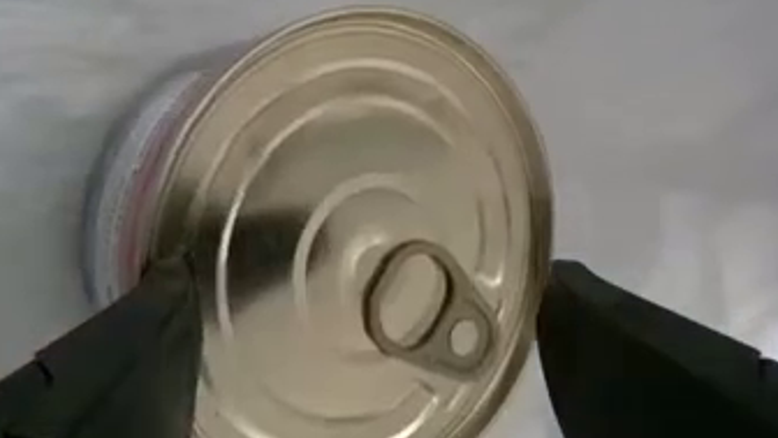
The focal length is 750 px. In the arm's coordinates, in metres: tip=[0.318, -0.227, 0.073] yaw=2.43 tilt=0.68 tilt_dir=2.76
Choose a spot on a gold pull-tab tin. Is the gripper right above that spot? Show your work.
Gold pull-tab tin: pixel (346, 258)
Spot straight below the gripper: (330, 289)
Offset right in the image ~ 0.003 m
Offset up in the image ~ 0.004 m
Image right, in the arm's axes = (cos(yaw), sin(yaw)) = (cos(2.43), sin(2.43)) = (-0.757, 0.653)
Image up, in the arm's axes = (-sin(yaw), cos(yaw)) = (-0.653, -0.757)
Move = offset right * image right + offset up * image up = 0.003 * (-0.757, 0.653) + 0.004 * (-0.653, -0.757) = (-0.005, -0.001) m
Target = tip + move = (0.318, -0.227) + (-0.005, -0.001) = (0.313, -0.228) m
Length of the move = sqrt((-0.005)**2 + (-0.001)**2) = 0.005 m
Lined up (within 0.02 m)? 0.005 < 0.02, so yes
